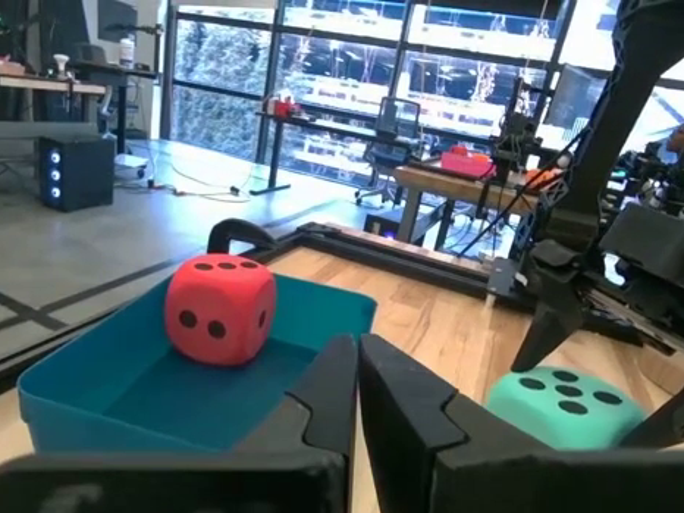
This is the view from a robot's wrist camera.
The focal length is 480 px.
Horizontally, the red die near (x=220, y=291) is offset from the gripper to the left.
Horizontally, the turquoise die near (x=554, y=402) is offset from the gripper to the right.
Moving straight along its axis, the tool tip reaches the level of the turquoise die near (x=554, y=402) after 16.3 cm.
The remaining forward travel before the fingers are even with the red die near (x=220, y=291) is 26.9 cm.
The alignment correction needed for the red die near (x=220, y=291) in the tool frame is 9.1 cm left and 9.8 cm down.
